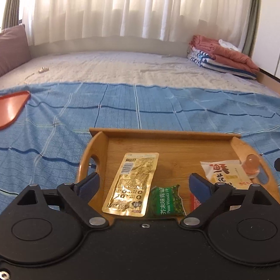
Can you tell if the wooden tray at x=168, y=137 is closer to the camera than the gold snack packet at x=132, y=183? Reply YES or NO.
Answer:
NO
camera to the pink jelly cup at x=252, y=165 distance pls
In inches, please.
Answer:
11.1 in
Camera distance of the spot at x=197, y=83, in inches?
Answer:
29.3 in
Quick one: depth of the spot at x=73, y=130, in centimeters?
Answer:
35.1 cm
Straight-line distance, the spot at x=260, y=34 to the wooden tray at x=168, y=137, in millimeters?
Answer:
1515 mm
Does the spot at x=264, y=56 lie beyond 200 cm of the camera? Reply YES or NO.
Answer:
NO
